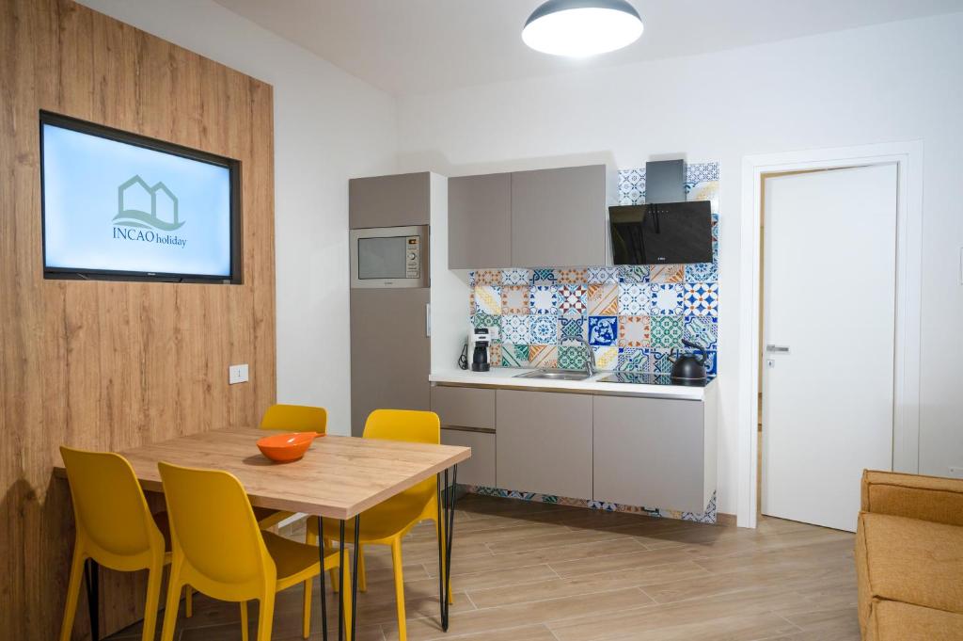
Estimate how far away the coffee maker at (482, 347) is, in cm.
432.8
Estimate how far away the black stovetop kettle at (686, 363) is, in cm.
376.2
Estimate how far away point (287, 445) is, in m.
2.396
